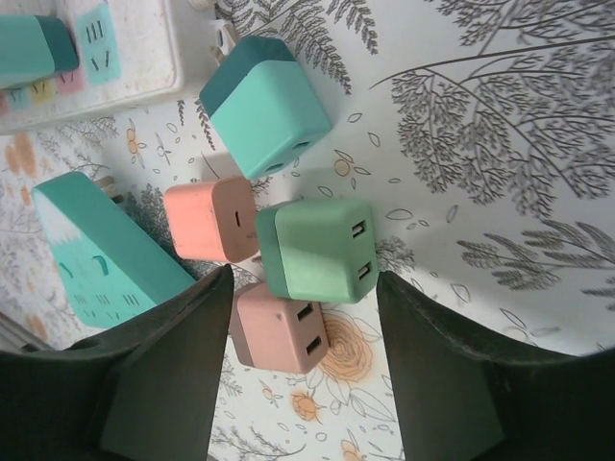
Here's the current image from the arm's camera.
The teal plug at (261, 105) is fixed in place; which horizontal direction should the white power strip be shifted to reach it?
Right.
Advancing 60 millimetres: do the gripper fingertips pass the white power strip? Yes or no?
No.
